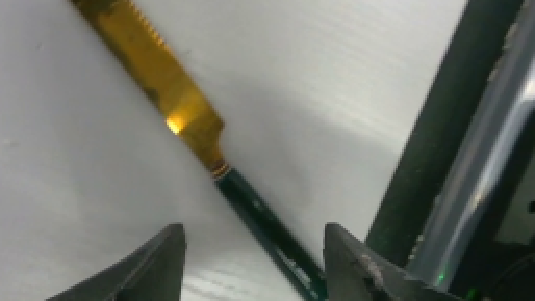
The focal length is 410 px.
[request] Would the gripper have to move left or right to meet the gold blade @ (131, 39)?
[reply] left
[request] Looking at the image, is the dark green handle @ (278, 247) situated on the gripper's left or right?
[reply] right
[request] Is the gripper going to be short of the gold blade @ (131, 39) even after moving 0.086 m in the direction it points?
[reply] No
